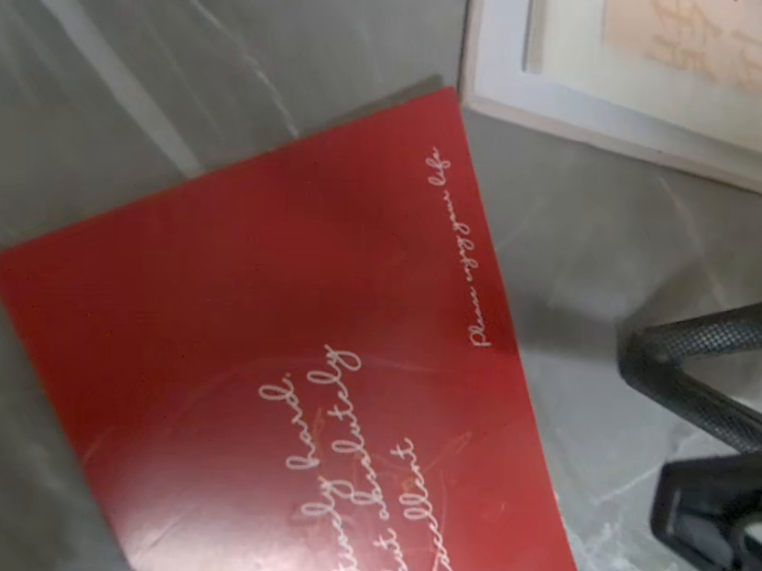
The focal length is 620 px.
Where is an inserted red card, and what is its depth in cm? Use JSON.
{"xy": [263, 328], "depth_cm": 12.0}
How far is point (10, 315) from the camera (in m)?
0.10
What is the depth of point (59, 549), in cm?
10.5
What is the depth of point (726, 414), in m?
0.17
